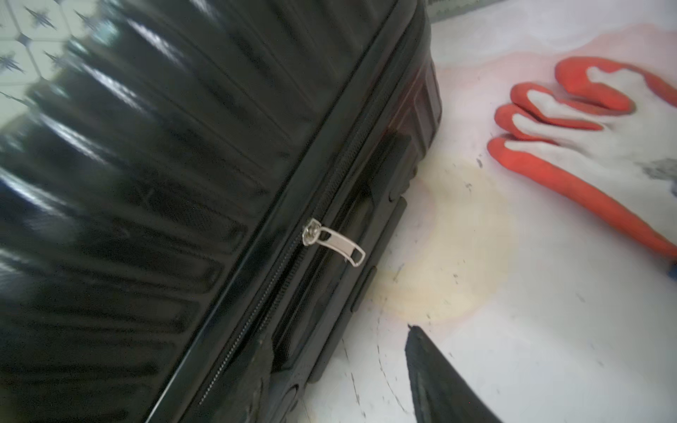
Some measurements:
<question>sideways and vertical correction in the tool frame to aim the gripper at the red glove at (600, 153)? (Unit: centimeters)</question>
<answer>Right: 17.0 centimeters, up: 4.9 centimeters.</answer>
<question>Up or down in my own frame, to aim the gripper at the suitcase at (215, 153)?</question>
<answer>Up.</answer>
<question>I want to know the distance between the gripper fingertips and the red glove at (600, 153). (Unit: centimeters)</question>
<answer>19.8 centimeters.</answer>
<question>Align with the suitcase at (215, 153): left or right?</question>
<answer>Left.</answer>
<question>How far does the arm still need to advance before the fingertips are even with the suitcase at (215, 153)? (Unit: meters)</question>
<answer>0.017 meters.</answer>
